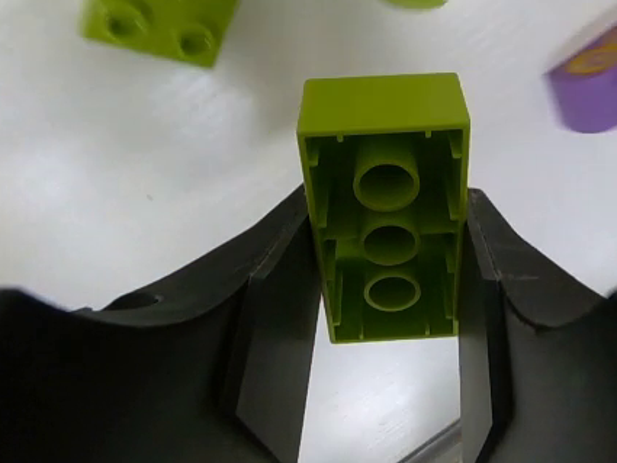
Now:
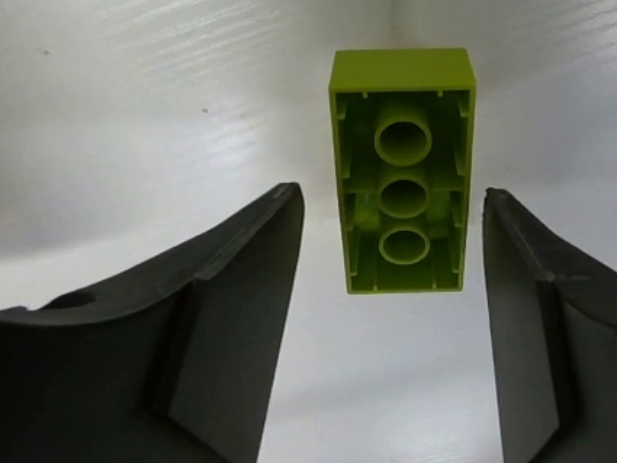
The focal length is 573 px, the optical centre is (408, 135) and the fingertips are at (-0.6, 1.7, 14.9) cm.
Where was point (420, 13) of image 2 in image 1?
[328, 63]
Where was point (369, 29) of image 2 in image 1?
[290, 89]
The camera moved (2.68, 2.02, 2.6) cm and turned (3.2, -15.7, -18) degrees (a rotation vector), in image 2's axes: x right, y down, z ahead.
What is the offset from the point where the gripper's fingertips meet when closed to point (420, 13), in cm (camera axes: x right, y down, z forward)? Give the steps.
Same point in image 1: (328, 63)
Lens distortion: small
Without the rotation = (328, 63) rotated by (-3.2, 15.7, 18) degrees = (505, 98)
Disparity in x = 505 − 420 = 85 px
Pixels from centre = 505 − 408 = 97 px
Depth = (focal length × move right − pixels from centre × move ahead) ÷ disparity = (573 × 2.68 − 97 × 2.6) ÷ 85 = (1535.64 − 252.2) ÷ 85 = 1283.44 ÷ 85 = 15.1 cm
Right of the camera = (x − centre x) × depth ÷ focal length = (420 − 408) × 15.1 ÷ 573 = 0.3 cm
Down from the camera = (y − centre y) × depth ÷ focal length = (13 − 135) × 15.1 ÷ 573 = -3.2 cm
Offset = (right, down, depth) − fingertips = (0.3, -3.2, 15.1) − (-0.6, 1.7, 14.9) = (0.9, -4.9, 0.2) cm
Between the fingers? no
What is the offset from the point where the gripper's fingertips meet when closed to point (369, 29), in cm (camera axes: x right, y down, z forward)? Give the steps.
Same point in image 1: (290, 89)
Lens distortion: small
Without the rotation = (290, 89) rotated by (-3.2, 15.7, 18) degrees = (461, 112)
Disparity in x = 461 − 369 = 92 px
Pixels from centre = 461 − 408 = 53 px
Depth = (focal length × move right − pixels from centre × move ahead) ÷ disparity = (573 × 2.68 − 53 × 2.6) ÷ 92 = (1535.64 − 137.8) ÷ 92 = 1397.84 ÷ 92 = 15.2 cm
Right of the camera = (x − centre x) × depth ÷ focal length = (369 − 408) × 15.2 ÷ 573 = -1.0 cm
Down from the camera = (y − centre y) × depth ÷ focal length = (29 − 135) × 15.2 ÷ 573 = -2.8 cm
Offset = (right, down, depth) − fingertips = (-1.0, -2.8, 15.2) − (-0.6, 1.7, 14.9) = (-0.4, -4.5, 0.3) cm
Between the fingers? no
